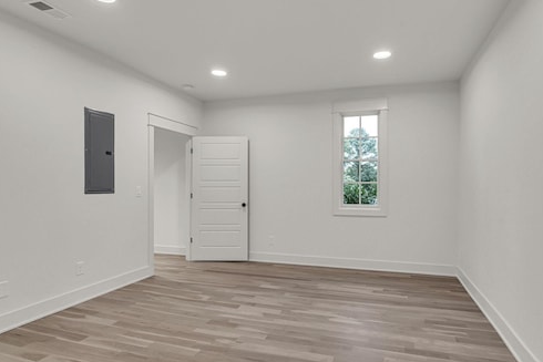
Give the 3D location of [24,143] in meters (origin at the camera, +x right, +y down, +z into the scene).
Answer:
(-2.11, -0.32, 3.08)

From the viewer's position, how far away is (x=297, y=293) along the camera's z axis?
150 inches

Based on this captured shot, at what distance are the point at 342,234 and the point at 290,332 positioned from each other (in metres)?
2.42

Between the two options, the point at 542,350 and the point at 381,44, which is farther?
the point at 381,44

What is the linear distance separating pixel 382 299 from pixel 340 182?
194cm

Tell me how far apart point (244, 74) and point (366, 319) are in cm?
320

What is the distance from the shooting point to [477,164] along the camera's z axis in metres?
3.39

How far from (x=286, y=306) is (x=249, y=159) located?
8.93 feet

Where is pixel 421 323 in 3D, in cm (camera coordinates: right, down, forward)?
(132, 125, 287)

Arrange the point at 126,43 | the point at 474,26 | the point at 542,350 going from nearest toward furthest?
the point at 542,350 → the point at 474,26 → the point at 126,43

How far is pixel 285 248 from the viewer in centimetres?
532

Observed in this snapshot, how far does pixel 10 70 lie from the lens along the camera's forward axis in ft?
9.82

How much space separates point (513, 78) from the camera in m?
2.39

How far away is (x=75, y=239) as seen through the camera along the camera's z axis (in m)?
3.56

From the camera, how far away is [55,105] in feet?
11.0

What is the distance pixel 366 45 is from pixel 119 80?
282 cm

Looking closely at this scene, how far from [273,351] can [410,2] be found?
283 cm

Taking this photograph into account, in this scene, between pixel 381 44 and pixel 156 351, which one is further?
pixel 381 44

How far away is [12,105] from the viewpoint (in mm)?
3001

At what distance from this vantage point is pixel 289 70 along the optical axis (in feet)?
13.8

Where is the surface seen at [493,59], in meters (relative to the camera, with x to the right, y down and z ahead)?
(1.96, -1.07, 2.87)

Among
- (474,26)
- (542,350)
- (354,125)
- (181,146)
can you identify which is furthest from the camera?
(181,146)

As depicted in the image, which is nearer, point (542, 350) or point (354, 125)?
point (542, 350)
